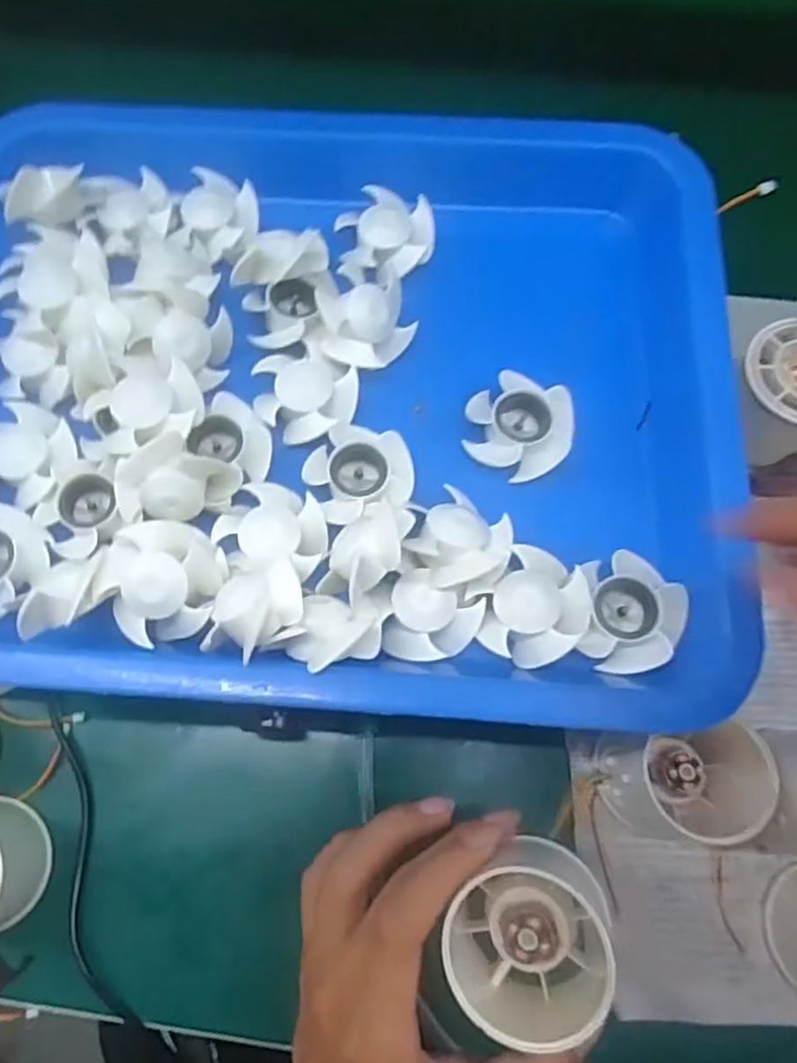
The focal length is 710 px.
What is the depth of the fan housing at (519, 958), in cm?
24.2
